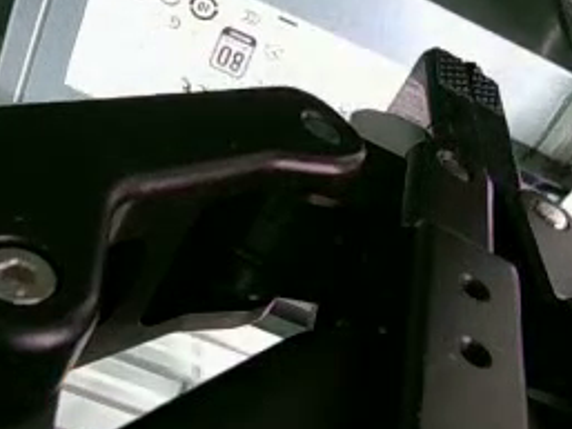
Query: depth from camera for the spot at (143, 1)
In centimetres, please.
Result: Roughly 20.9cm from the viewpoint.
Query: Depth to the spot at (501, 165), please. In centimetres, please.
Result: 13.2cm, roughly.
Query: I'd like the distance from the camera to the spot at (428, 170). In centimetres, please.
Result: Looks like 11.6cm.
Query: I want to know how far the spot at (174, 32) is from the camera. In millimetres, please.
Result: That's 213mm.
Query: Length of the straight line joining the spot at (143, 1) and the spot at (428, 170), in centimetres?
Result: Somewhere around 11.6cm.
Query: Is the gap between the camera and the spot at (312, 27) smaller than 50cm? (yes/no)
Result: Yes
